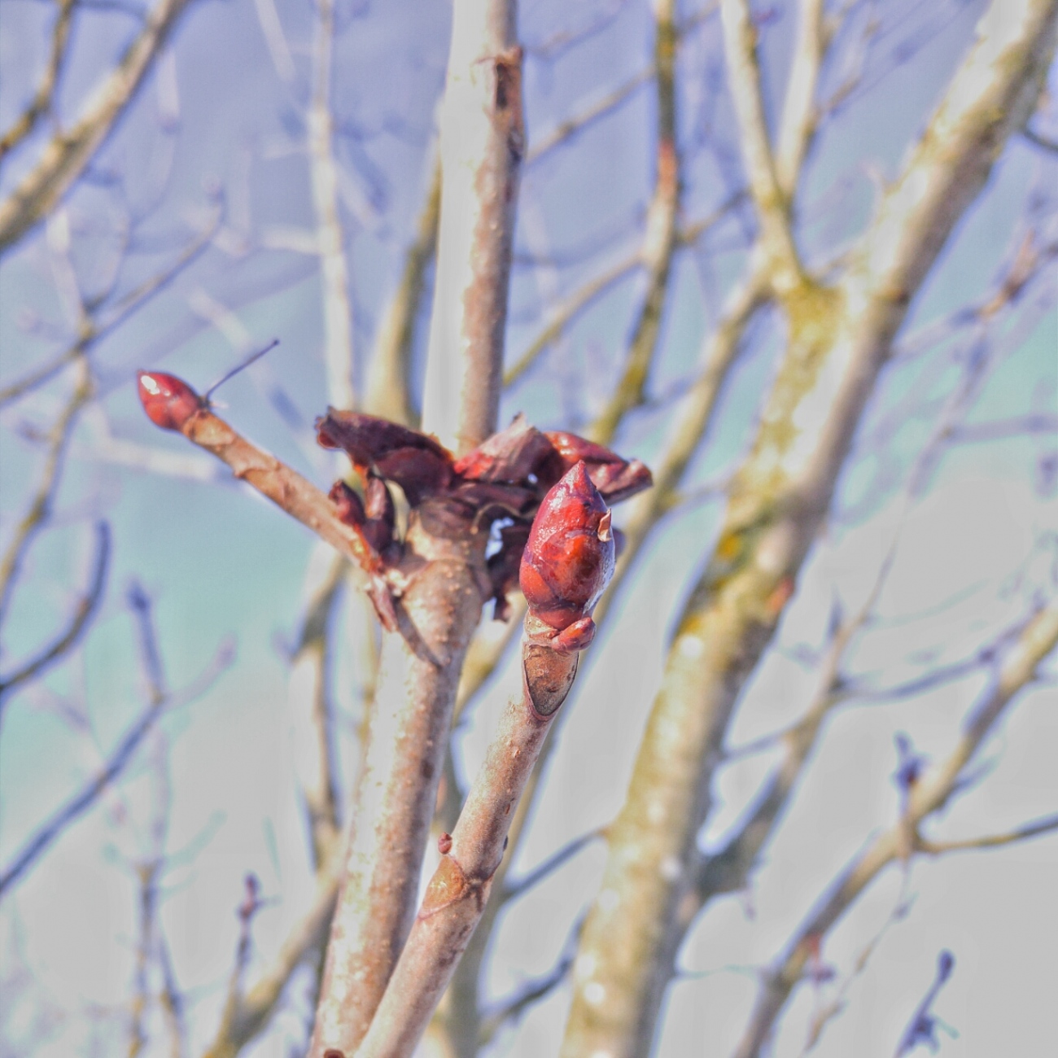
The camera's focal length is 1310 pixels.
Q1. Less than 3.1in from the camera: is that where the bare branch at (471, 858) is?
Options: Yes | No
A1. No

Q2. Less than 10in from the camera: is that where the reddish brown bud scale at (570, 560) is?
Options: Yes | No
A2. Yes

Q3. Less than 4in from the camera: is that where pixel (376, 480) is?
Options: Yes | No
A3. No

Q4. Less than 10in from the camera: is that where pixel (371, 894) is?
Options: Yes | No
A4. Yes

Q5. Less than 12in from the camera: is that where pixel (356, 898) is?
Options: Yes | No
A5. Yes

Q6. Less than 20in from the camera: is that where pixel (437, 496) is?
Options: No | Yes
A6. Yes

